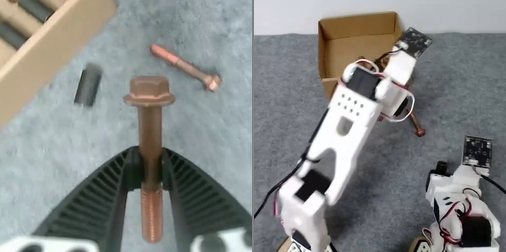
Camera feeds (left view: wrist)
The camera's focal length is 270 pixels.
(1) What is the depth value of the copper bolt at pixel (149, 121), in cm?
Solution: ~11.8 cm
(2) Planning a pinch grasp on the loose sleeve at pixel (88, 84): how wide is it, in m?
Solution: ~0.018 m
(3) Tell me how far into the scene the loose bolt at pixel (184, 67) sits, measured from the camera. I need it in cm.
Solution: ~25.9 cm
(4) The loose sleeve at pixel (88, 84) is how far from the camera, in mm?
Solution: ~257 mm
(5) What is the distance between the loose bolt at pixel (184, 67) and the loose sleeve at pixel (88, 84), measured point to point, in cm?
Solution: ~9.1 cm
